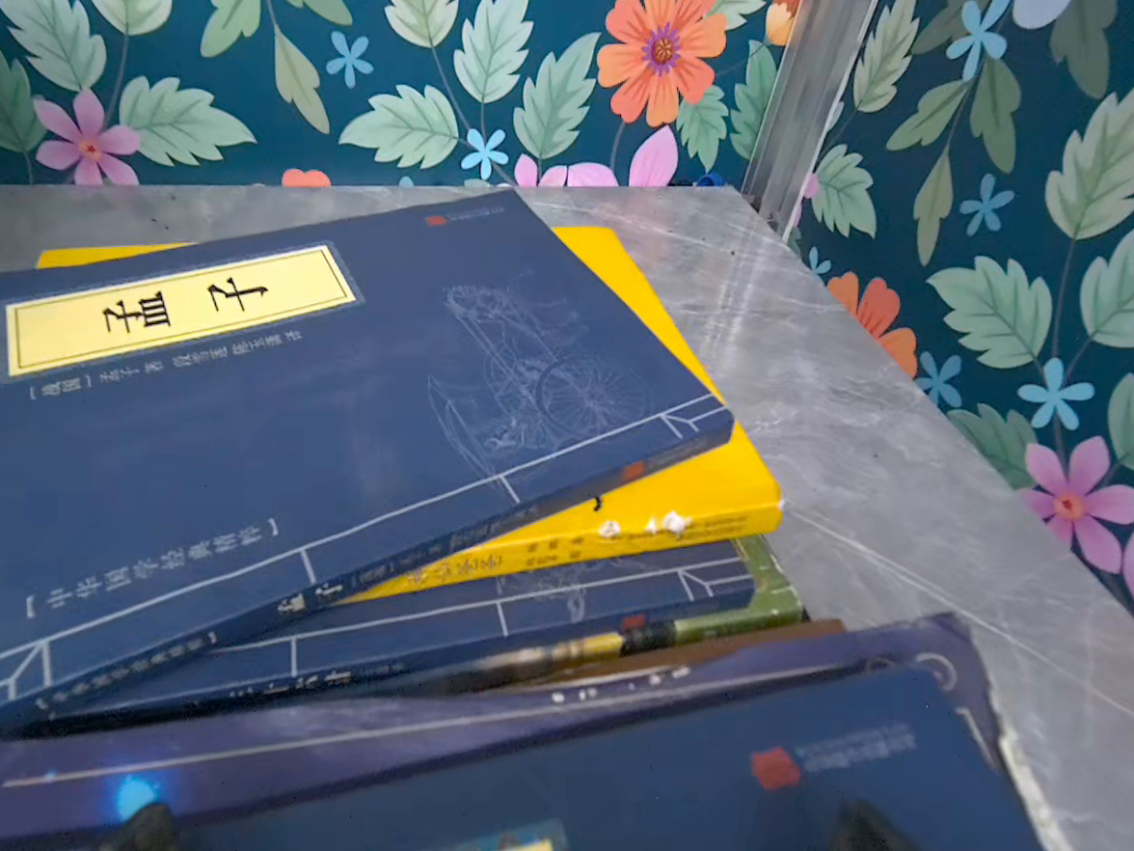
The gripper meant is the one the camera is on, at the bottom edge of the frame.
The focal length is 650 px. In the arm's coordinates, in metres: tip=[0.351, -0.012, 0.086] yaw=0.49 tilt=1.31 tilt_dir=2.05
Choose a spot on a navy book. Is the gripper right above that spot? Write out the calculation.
Navy book: at (253, 428)
Going straight down, the gripper lands at: (488, 848)
Error right in the image ~ -0.061 m
Error up in the image ~ 0.092 m
Image right, in the arm's axes = (cos(yaw), sin(yaw)) = (cos(0.49), sin(0.49)) = (0.882, 0.471)
Image up, in the arm's axes = (-sin(yaw), cos(yaw)) = (-0.471, 0.882)
Move = error right * image right + error up * image up = -0.061 * (0.882, 0.471) + 0.092 * (-0.471, 0.882) = (-0.097, 0.052) m
Goal = tip + move = (0.351, -0.012) + (-0.097, 0.052) = (0.254, 0.040) m
Distance to move = sqrt((-0.097)**2 + 0.052**2) = 0.110 m
Lined up (within 0.02 m)? 0.110 >= 0.02, so no
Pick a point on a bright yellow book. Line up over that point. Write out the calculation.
Bright yellow book: at (687, 486)
Going straight down, the gripper lands at: (488, 848)
Error right in the image ~ 0.053 m
Error up in the image ~ 0.089 m
Image right, in the arm's axes = (cos(yaw), sin(yaw)) = (cos(0.49), sin(0.49)) = (0.882, 0.471)
Image up, in the arm's axes = (-sin(yaw), cos(yaw)) = (-0.471, 0.882)
Move = error right * image right + error up * image up = 0.053 * (0.882, 0.471) + 0.089 * (-0.471, 0.882) = (0.005, 0.103) m
Goal = tip + move = (0.351, -0.012) + (0.005, 0.103) = (0.356, 0.091) m
Distance to move = sqrt(0.005**2 + 0.103**2) = 0.103 m
Lined up before moving (within 0.02 m)? 0.103 >= 0.02, so no
